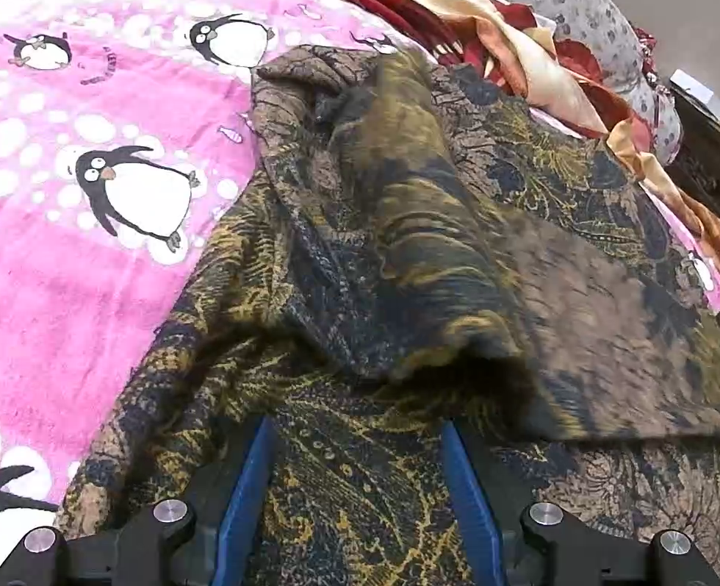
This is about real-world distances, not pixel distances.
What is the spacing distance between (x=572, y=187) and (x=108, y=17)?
1.043 ft

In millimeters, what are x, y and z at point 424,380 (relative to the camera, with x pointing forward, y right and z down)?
(145, 21, 28)

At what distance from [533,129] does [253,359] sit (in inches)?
10.02

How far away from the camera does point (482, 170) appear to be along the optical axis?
9.94 inches

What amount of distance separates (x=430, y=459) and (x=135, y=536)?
0.089 metres

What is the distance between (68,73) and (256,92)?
0.313ft

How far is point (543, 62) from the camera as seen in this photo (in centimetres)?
35.4

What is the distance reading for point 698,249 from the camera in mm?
399

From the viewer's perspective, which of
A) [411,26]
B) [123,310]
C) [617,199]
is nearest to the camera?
[123,310]

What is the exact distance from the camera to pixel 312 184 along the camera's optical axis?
16.7cm

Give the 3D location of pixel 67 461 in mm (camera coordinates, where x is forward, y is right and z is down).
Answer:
(87, -70, 39)

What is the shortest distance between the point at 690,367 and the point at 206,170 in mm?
300

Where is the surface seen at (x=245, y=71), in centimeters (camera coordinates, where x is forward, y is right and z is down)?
(22.7, -6.3, -12.4)

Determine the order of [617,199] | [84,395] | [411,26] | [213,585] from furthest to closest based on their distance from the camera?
[411,26] → [617,199] → [84,395] → [213,585]

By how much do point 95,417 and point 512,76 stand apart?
37.1 centimetres

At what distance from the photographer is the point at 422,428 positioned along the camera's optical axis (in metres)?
0.135

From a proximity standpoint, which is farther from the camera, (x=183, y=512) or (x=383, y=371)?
(x=383, y=371)

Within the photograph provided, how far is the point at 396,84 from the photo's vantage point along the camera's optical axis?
21.9 centimetres

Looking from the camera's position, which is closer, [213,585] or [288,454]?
[213,585]

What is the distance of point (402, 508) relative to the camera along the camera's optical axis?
11.5 centimetres

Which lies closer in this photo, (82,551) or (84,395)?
(82,551)

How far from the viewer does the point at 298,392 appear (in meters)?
0.125

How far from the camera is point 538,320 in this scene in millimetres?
195
